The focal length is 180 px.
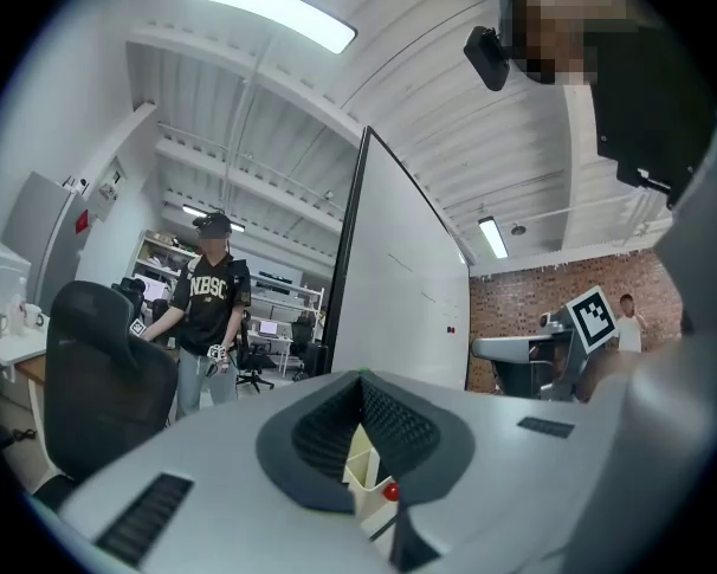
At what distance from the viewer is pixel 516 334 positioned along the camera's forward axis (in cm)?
275.3

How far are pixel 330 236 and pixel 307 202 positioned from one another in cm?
115.3

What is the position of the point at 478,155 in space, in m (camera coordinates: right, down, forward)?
(1.345, -1.460, 1.482)

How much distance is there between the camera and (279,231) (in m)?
3.957

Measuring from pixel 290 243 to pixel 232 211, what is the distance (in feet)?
5.161

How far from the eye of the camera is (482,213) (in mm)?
2361

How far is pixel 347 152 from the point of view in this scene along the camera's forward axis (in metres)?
1.782

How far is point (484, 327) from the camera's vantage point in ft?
10.681

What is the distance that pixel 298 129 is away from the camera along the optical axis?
4.944 feet

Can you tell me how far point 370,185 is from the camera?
40.2 centimetres

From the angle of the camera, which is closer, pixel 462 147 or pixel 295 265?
pixel 462 147

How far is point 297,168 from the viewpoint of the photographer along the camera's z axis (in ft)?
6.816

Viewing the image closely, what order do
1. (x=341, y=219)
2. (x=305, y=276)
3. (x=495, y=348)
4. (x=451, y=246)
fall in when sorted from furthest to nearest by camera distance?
(x=305, y=276)
(x=341, y=219)
(x=451, y=246)
(x=495, y=348)

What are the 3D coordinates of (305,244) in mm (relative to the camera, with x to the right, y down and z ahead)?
(-1383, -1114, 4502)

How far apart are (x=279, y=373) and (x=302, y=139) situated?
399.6 centimetres

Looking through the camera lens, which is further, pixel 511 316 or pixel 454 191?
pixel 511 316

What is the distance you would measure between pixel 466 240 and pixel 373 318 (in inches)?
141.20
